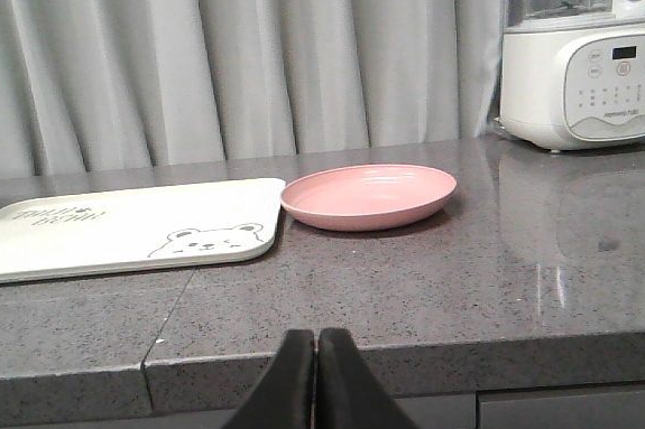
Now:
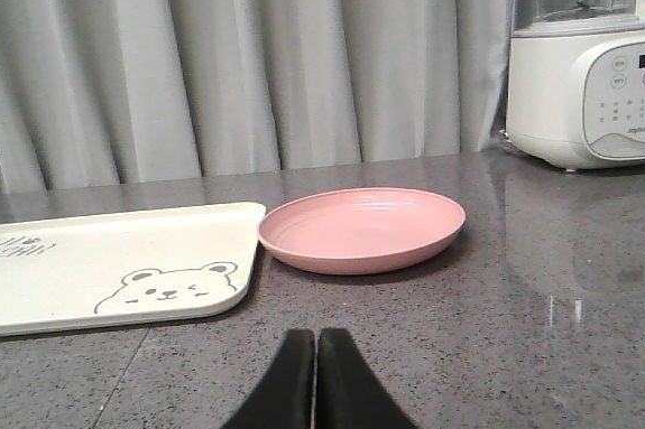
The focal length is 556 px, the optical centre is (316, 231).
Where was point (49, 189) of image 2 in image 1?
[89, 171]
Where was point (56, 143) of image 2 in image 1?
[95, 130]
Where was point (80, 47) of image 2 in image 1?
[118, 44]
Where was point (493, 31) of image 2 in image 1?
[488, 28]
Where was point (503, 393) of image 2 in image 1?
[475, 305]
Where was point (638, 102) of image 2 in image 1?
[613, 89]
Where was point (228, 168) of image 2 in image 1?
[249, 151]
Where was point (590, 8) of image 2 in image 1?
[573, 7]
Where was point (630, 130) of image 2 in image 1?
[606, 114]
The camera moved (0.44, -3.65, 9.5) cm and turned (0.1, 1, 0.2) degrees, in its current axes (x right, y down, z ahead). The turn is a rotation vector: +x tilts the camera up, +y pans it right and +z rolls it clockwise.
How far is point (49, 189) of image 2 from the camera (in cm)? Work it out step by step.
Same point in image 1: (89, 171)
Lens distortion: small
Without the rotation = (89, 171) rotated by (-0.1, -1, -0.2) degrees = (77, 172)
Disparity in x = 77 − 49 = 28 px
Pixels from centre = 77 − 316 = -239 px
Depth = (focal length × move right − pixels from centre × move ahead) ÷ disparity = (556 × 0.44 − (-239) × 9.5) ÷ 28 = (244.64 − (-2270.5)) ÷ 28 = 2515.14 ÷ 28 = 89.8 cm
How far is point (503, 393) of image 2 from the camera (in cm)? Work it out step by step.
Same point in image 1: (475, 305)
Lens distortion: small
Without the rotation = (475, 305) rotated by (-0.1, -1, -0.2) degrees = (465, 305)
Disparity in y = 305 − 393 = -88 px
Pixels from centre = 305 − 231 = 74 px
Depth = (focal length × move down − pixels from centre × move ahead) ÷ disparity = (556 × (-3.65) − 74 × 9.5) ÷ (-88) = (-2029.4 − 703) ÷ (-88) = -2732.4 ÷ (-88) = 31.1 cm
